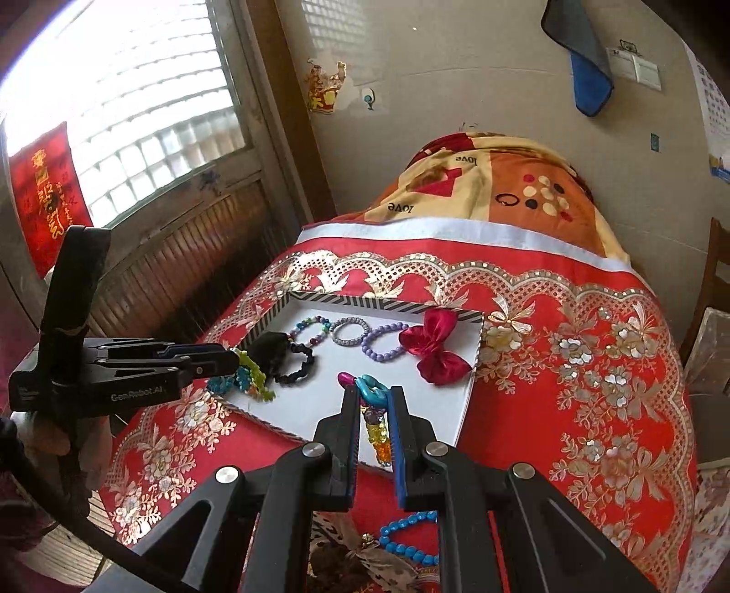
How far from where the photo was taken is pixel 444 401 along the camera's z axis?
30.1cm

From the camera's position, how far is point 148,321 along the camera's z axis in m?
0.49

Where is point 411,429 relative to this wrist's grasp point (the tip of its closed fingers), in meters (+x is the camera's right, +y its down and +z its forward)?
(0.014, -0.001, -0.040)

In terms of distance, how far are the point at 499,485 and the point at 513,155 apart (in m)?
0.71

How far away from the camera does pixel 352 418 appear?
0.10 meters

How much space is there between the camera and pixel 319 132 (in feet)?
2.45

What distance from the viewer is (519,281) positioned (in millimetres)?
391

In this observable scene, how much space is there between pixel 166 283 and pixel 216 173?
11.75 inches

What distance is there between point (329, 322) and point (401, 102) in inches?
24.99

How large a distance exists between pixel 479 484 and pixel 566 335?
1.187ft

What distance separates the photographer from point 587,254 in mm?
364

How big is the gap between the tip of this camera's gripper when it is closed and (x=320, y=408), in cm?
21.8

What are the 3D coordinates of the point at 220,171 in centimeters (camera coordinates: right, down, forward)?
(-37.3, -38.6, 56.6)

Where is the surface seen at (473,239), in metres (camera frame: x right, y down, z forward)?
(0.182, -0.144, 0.444)

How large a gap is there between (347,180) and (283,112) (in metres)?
0.32

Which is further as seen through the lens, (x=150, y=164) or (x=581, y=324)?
(x=150, y=164)

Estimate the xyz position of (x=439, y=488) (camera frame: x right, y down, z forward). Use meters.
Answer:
(0.020, 0.045, 0.066)

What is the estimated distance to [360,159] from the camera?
0.77 metres

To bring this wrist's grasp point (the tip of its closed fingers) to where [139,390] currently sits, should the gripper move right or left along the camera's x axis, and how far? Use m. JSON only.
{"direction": "left", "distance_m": 0.121}

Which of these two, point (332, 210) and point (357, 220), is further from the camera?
point (332, 210)

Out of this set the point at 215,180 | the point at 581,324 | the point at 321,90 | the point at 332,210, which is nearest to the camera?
the point at 581,324

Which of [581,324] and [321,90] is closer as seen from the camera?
[581,324]

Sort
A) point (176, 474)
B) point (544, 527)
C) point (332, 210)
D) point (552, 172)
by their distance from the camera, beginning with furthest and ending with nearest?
point (332, 210)
point (552, 172)
point (176, 474)
point (544, 527)

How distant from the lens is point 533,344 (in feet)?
1.08

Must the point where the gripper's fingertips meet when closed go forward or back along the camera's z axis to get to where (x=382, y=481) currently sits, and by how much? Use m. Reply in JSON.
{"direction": "forward", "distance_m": 0.118}

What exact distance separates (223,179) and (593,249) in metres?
0.84

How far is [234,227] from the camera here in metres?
0.66
